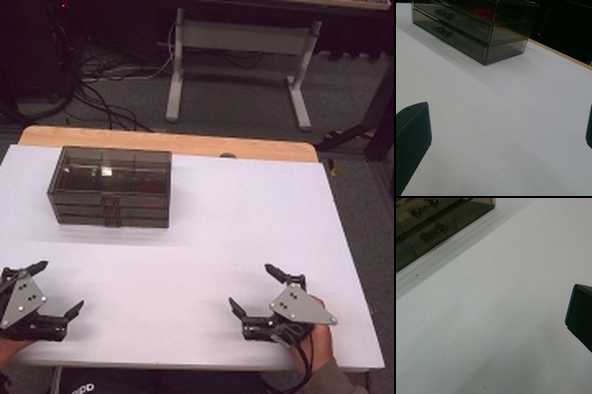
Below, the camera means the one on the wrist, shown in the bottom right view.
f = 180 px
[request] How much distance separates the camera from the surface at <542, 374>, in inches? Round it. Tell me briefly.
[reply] The z-distance from the camera to the surface at <542, 374> is 5 inches.
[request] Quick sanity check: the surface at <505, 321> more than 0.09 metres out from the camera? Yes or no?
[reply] yes
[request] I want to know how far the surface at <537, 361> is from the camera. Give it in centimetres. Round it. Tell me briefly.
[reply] From the viewpoint of this photo, the surface at <537, 361> is 12 centimetres away.
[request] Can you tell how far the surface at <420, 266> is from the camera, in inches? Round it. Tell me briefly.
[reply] The surface at <420, 266> has a depth from the camera of 9 inches.
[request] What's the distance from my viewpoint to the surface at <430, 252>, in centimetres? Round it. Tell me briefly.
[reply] The range from the camera to the surface at <430, 252> is 24 centimetres.
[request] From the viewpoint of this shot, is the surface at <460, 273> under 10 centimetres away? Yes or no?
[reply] no
